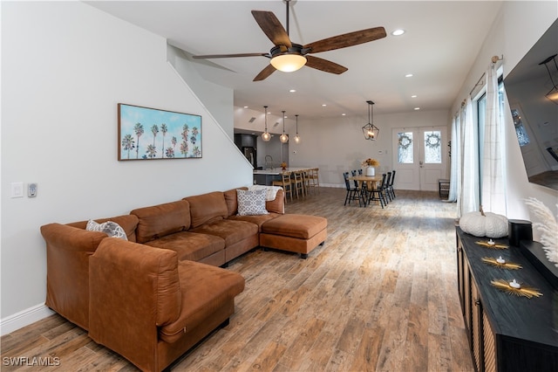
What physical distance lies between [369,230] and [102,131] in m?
4.38

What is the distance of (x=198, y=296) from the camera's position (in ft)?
6.45

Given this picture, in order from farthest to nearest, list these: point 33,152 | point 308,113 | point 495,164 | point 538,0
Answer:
point 308,113, point 495,164, point 33,152, point 538,0

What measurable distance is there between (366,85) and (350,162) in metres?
5.53

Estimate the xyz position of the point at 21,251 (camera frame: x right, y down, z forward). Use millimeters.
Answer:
(-2205, 556, 2395)

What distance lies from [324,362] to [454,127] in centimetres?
799

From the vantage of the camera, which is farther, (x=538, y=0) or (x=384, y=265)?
(x=384, y=265)

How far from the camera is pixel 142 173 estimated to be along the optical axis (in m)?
3.43

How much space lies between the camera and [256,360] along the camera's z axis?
75.5 inches

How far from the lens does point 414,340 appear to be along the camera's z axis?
211cm

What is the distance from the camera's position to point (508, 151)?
2.88 metres

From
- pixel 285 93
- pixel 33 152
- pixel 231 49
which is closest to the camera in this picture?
pixel 33 152

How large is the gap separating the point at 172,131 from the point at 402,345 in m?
3.47

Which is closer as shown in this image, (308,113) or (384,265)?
(384,265)

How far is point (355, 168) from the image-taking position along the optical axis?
11.4 metres

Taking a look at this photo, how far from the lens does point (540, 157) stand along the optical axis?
1840 millimetres

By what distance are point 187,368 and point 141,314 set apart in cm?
49

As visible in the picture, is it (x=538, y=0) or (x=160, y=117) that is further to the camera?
(x=160, y=117)

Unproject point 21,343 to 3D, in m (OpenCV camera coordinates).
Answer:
(-1.98, 1.21, 2.15)

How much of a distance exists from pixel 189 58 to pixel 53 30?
87.8 inches

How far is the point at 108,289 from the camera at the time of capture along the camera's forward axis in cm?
189

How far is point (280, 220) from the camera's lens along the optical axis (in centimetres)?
406

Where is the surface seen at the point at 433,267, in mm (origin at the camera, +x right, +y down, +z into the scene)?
(1894, 997, 3424)
